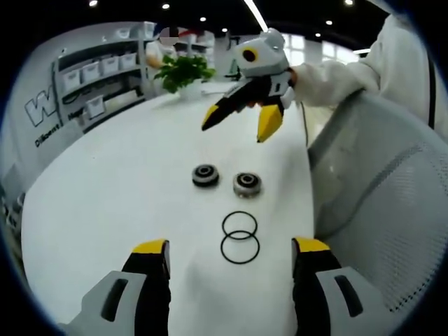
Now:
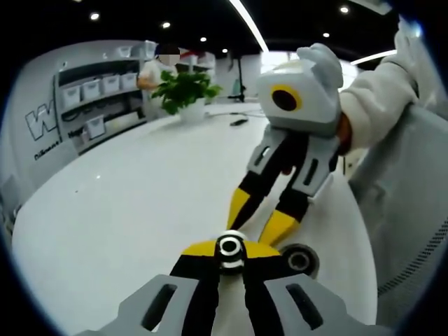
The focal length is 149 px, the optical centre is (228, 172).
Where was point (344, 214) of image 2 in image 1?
[294, 165]
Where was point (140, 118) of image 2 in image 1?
[138, 96]
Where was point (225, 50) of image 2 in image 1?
[224, 30]
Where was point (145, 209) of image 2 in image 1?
[157, 159]
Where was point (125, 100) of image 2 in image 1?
[124, 79]
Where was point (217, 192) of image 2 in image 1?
[206, 147]
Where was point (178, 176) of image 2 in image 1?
[179, 139]
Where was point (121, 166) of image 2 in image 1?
[131, 135]
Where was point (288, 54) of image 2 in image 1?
[290, 36]
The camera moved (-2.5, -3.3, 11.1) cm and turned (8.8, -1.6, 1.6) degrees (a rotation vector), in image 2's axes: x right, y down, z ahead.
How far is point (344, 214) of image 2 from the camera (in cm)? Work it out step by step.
In image 1: (294, 165)
Lens distortion: too large to triangulate
Depth ≈ 15.3 cm
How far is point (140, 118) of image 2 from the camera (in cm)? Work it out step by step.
In image 1: (138, 96)
Lens distortion: too large to triangulate
Depth ≈ 212.5 cm
